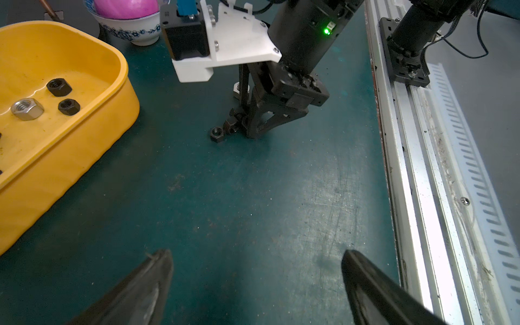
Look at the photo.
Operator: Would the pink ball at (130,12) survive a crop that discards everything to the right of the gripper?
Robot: yes
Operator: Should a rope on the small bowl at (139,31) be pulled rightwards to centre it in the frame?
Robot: yes
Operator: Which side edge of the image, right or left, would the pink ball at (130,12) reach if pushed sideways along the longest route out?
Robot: right
